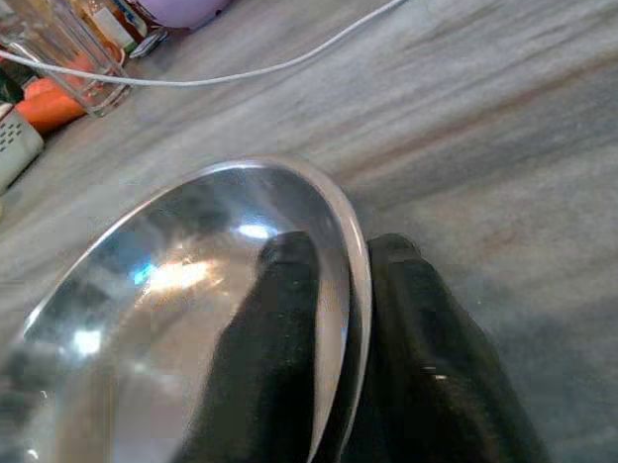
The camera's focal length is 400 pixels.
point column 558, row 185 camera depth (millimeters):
103
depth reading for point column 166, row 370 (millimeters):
153
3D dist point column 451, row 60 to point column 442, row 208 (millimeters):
78
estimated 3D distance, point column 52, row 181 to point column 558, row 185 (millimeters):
446
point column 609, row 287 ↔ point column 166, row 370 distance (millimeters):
142
